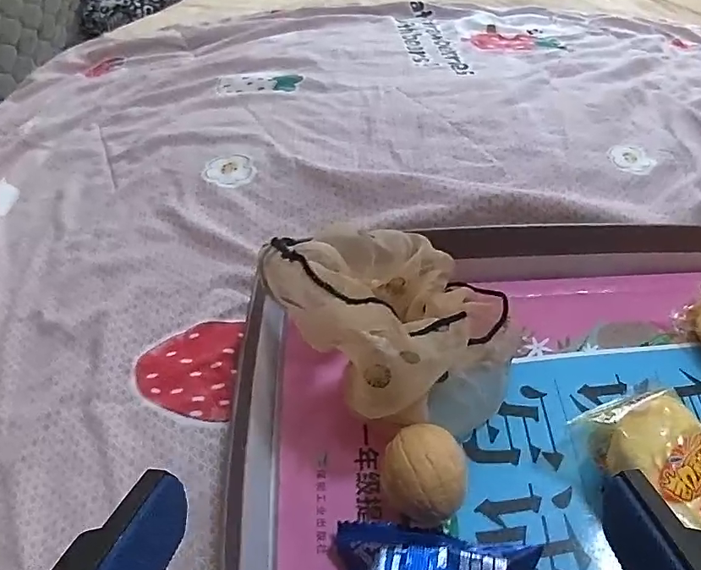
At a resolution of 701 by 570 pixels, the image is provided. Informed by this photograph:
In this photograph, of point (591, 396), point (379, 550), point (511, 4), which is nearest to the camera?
point (379, 550)

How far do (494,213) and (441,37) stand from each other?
32.4cm

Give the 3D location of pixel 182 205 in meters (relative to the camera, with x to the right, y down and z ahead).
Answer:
(-0.104, -0.050, 0.310)

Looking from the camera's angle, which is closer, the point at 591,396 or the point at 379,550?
the point at 379,550

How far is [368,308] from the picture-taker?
0.543ft

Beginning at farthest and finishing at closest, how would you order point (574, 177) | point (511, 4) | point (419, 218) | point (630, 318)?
point (511, 4) > point (574, 177) > point (419, 218) > point (630, 318)

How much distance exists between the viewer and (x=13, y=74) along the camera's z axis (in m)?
0.65

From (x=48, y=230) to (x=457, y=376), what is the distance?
0.28 metres

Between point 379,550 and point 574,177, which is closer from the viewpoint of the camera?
point 379,550

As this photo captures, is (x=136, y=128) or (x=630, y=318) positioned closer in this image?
(x=630, y=318)

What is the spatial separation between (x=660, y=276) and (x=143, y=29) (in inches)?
32.39

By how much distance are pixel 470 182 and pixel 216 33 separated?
422 millimetres

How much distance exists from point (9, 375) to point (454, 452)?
0.736 ft

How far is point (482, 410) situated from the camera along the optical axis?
7.76 inches

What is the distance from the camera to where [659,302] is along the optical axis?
0.23m

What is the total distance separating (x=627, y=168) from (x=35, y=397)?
0.37 meters

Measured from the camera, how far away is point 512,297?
0.794ft

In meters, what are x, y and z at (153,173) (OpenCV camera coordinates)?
(-0.137, -0.078, 0.341)

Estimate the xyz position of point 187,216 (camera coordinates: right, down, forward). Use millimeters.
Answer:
(-98, -42, 302)

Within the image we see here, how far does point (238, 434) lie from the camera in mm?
176

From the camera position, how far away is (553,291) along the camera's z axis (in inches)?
9.55

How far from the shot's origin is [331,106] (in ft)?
1.26

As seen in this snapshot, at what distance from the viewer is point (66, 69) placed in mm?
540
